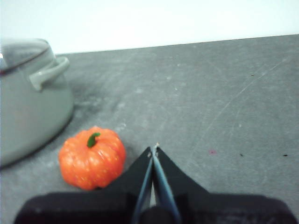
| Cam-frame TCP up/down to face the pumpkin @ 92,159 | down |
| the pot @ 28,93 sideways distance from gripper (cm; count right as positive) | -17.4 |
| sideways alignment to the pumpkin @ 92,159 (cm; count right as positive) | -7.0 |
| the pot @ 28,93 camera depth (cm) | 29.6 |
